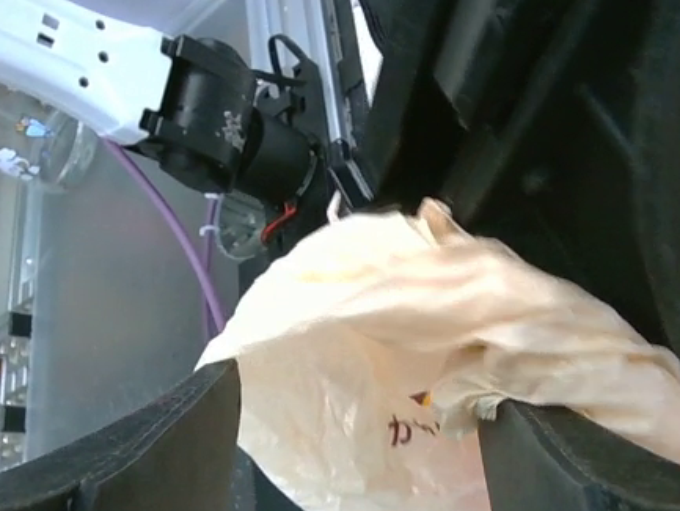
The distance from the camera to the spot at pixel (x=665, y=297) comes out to 0.09 m.
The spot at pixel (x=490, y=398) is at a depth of 0.11 m.
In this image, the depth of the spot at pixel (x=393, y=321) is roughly 0.11 m.
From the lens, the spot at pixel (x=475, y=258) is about 0.11 m away.
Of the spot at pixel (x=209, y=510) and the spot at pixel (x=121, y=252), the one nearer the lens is the spot at pixel (x=209, y=510).
